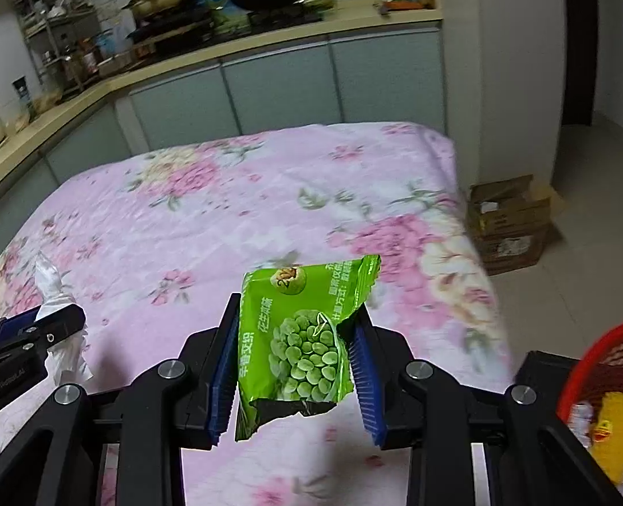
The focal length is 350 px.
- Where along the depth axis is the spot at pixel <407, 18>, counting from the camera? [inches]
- 35.6 inches
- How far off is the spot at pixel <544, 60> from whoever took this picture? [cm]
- 73.6 centimeters
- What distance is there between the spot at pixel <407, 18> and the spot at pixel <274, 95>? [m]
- 0.515 meters
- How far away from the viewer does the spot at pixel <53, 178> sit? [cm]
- 75.9 centimeters
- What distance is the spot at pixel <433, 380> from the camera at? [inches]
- 3.0 inches
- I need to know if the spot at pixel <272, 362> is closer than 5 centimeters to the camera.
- No
